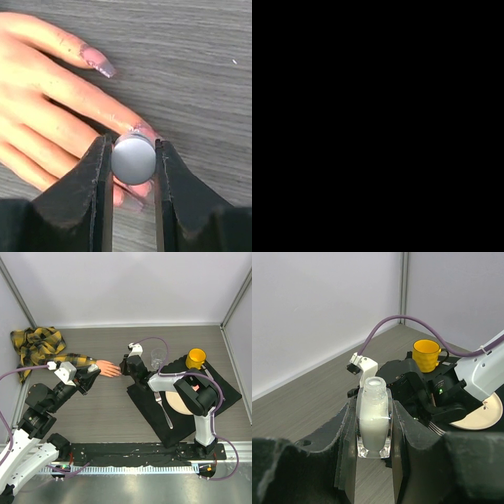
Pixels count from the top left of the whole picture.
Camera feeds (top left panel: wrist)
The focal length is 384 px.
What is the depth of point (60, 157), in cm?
20.4
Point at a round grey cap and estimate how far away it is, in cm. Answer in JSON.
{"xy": [134, 160], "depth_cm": 12.8}
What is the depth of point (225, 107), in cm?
20.1
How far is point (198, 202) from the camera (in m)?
0.085
